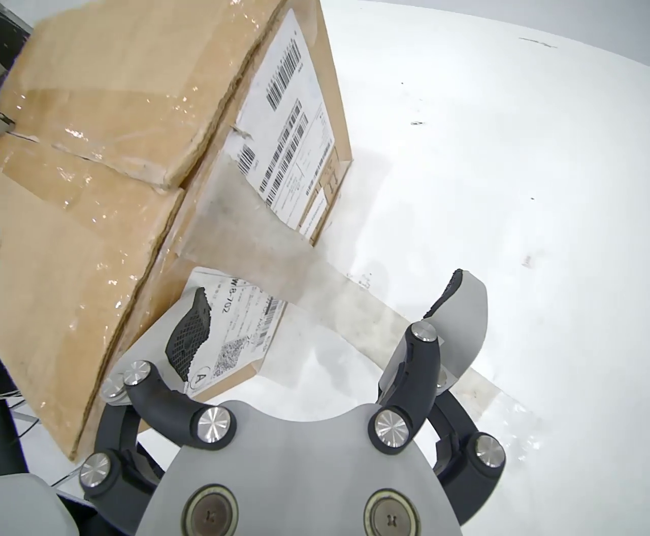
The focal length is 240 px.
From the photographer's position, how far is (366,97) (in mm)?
254

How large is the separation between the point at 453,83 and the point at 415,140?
0.074 metres

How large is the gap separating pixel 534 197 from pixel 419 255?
0.359 ft

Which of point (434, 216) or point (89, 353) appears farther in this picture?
point (434, 216)

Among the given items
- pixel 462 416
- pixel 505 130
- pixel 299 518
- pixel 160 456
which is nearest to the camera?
pixel 299 518

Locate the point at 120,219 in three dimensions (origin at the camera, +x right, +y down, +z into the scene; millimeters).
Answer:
(-76, -17, 98)

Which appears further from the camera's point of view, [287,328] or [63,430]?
[287,328]

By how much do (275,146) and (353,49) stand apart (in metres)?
0.247

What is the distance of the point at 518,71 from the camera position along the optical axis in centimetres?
20.9

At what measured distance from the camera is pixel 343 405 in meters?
0.209

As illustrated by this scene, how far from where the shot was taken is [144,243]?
0.303ft

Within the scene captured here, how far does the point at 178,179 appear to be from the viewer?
0.299ft

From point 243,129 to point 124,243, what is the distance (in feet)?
0.217

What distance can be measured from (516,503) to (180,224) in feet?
0.962

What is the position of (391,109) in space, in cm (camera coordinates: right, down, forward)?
(8.6, -15.7, 24.3)

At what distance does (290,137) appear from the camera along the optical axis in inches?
5.20

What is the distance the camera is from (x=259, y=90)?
3.91 inches

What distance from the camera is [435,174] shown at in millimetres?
219

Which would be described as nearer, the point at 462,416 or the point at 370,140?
the point at 462,416

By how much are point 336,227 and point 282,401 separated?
0.172 meters

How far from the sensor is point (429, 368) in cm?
7.2

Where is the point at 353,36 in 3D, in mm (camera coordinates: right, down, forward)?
(55, -268, 273)

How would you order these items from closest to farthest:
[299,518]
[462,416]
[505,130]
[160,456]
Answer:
[299,518]
[462,416]
[505,130]
[160,456]
